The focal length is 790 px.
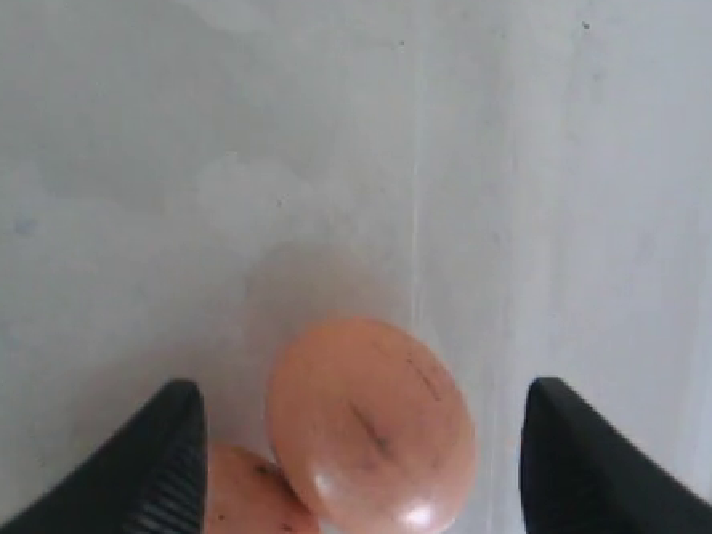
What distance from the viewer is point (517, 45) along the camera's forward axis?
0.621ft

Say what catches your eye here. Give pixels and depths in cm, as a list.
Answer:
- matte brown egg [371, 430]: 16.6 cm

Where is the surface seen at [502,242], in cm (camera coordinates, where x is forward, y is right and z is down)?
(20.8, 3.9, -0.6)

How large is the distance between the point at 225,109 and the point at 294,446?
0.075m

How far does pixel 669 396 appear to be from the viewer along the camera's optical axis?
0.244 meters

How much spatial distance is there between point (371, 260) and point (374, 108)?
0.039 m

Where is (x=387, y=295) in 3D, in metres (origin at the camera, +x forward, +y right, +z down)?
(0.204, 0.008, 0.007)

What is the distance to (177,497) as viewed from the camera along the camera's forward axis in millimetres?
100

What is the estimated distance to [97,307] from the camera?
7.29 inches

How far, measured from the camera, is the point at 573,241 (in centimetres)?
21.4

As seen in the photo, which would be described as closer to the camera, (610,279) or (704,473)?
(610,279)

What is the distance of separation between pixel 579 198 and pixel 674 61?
0.139 ft

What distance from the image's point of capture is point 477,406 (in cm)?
22.5

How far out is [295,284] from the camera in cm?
19.7

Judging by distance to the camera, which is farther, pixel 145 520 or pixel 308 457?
pixel 308 457

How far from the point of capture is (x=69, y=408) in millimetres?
193

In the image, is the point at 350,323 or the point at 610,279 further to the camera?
the point at 610,279
